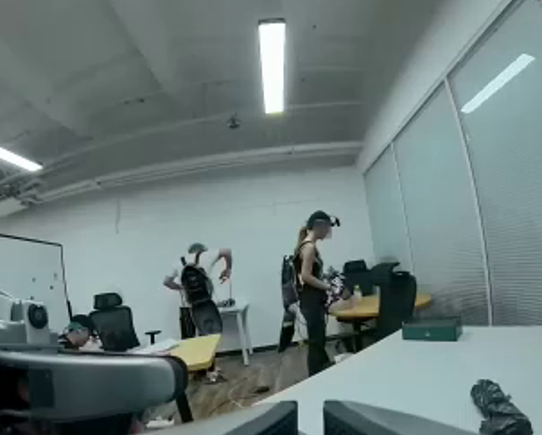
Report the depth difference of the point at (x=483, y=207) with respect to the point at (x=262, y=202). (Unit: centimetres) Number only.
-219
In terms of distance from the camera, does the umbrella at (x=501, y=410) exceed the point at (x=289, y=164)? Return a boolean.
false
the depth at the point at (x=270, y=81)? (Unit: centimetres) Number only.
233
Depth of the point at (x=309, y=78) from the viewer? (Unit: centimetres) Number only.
329
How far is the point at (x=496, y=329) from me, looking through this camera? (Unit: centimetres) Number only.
83
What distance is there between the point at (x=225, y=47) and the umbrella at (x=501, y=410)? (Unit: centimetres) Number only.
341
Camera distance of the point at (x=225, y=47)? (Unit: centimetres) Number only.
277
